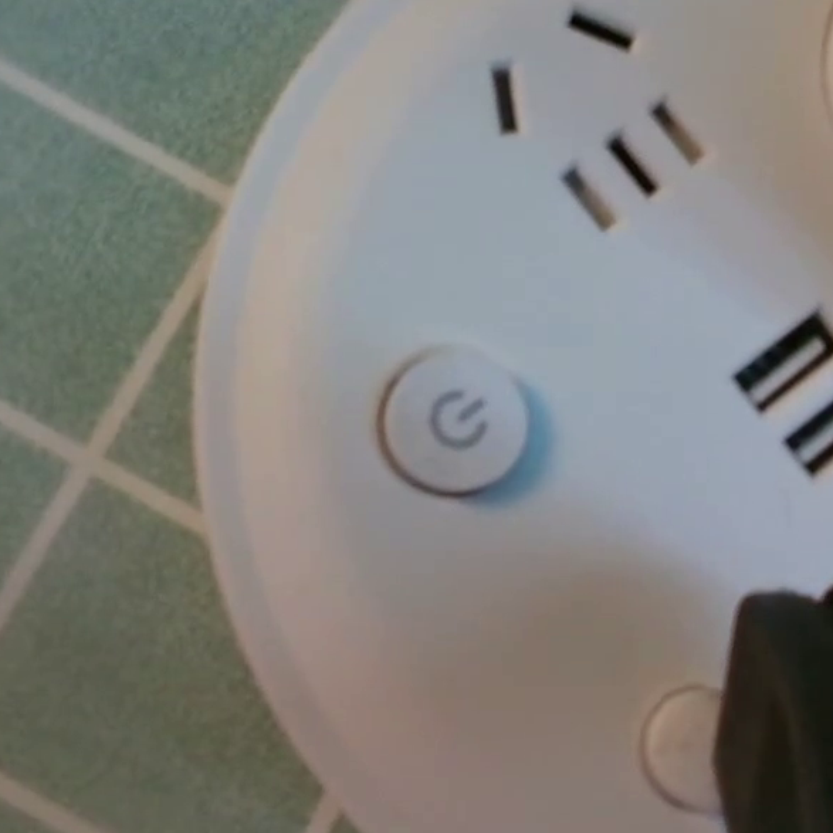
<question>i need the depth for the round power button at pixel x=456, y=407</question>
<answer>5 in</answer>
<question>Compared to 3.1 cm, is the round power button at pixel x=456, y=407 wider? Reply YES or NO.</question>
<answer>NO</answer>
